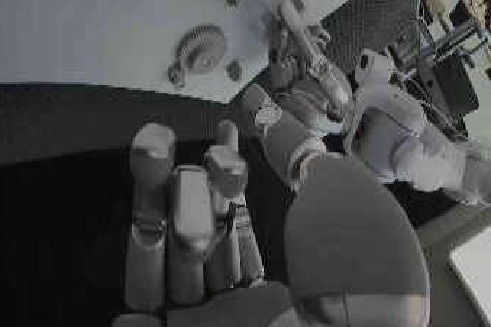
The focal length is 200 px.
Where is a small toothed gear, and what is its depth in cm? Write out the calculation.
Position in the image: (204, 48)
Edges: (183, 68), (220, 31)
Size in pixels = sqrt((220 - 183)**2 + (68 - 31)**2) = 52 px
Physical size ~ 5.3 cm
Depth = focal length * physical size / size in pixels = 200 * 5.3 / 52 = 20.4 cm
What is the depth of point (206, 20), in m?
0.180
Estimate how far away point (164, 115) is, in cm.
29.2
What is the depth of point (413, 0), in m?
0.316
